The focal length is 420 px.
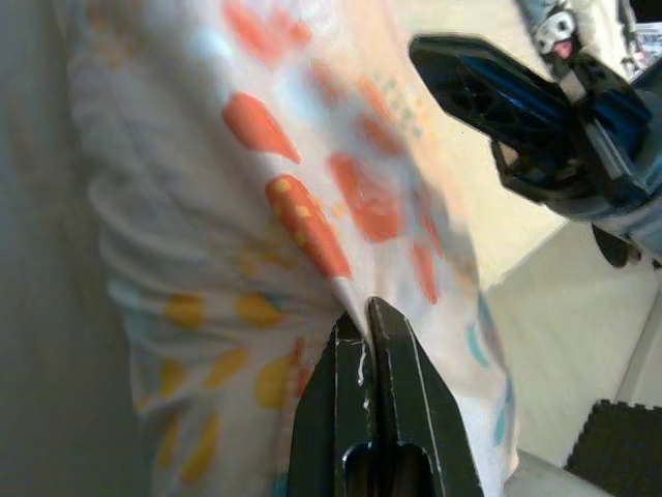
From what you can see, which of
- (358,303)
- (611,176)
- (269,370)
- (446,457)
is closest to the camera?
(446,457)

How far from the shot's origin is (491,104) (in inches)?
6.52

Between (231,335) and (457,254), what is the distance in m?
0.126

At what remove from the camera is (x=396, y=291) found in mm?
147

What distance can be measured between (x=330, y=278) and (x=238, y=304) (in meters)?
0.045

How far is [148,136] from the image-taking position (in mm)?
139

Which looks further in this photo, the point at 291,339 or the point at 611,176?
the point at 611,176

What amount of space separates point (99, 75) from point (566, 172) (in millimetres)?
195

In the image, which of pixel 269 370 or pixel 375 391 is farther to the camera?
pixel 269 370

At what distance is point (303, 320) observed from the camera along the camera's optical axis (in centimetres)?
11.5

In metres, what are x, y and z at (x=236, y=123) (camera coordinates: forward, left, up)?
(0.121, 0.028, 0.035)

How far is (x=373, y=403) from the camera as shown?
2.96 inches

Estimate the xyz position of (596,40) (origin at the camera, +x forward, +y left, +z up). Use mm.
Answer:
(885, -560, 436)

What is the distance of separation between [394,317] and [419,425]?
27 millimetres

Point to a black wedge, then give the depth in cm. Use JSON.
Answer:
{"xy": [456, 64], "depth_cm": 15.7}

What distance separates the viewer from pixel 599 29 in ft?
2.887

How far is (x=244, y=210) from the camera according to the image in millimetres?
122

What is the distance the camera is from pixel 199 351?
0.130 metres
